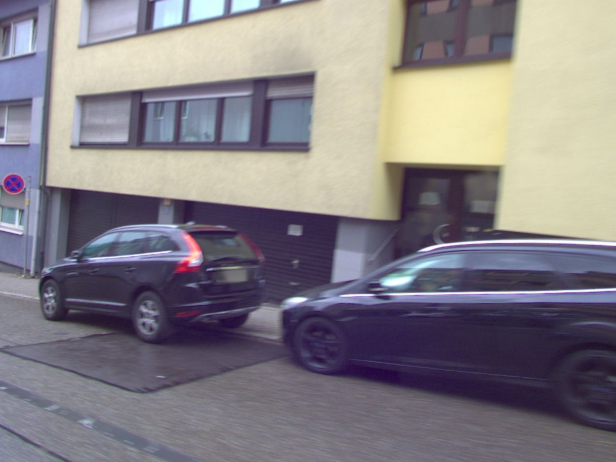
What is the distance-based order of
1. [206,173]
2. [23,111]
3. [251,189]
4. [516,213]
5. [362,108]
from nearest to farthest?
[516,213]
[362,108]
[251,189]
[206,173]
[23,111]

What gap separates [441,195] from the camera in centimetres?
944

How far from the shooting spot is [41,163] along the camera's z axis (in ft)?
47.7

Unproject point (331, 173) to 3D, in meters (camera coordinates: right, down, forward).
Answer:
(0.41, -1.00, 9.06)

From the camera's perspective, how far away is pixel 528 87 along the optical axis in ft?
24.1

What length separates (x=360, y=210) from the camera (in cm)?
875

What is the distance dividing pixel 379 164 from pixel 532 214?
2522 millimetres

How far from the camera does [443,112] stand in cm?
833

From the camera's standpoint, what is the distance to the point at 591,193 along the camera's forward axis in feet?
22.7

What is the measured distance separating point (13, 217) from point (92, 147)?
5.39 m

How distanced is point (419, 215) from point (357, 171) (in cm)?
179

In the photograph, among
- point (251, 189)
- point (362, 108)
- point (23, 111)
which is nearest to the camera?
point (362, 108)

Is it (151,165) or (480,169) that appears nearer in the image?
(480,169)

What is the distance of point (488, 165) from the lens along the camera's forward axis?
8918 mm

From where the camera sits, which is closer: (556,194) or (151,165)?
(556,194)

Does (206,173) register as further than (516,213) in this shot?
Yes

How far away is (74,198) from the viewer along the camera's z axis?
48.1ft

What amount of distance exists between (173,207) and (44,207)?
5.46 metres

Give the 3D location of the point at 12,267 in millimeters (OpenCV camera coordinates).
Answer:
(-9639, 1175, 15831)

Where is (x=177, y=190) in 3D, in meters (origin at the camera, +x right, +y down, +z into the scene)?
(-2.98, -0.91, 11.25)

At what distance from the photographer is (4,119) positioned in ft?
53.8

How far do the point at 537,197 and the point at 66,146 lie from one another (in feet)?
40.0

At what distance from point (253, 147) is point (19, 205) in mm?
10100
